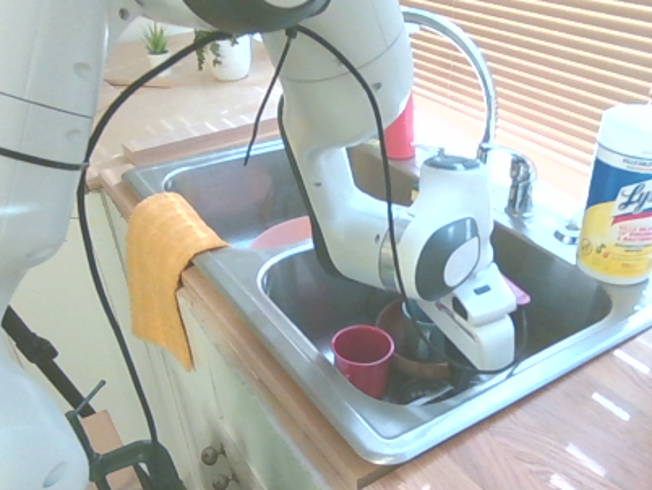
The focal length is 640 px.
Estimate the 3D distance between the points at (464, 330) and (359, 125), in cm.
35.7
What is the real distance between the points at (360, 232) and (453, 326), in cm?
21.0
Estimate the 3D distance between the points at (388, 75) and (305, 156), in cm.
14.1
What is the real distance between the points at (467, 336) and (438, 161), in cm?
22.1
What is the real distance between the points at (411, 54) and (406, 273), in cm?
22.9
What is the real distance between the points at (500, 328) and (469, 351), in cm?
6.4
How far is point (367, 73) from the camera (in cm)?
47.3
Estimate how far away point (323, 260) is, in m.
0.718
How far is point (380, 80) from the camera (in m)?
0.481
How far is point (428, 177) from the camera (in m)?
0.691
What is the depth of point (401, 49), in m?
0.480
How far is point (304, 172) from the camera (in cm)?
62.7
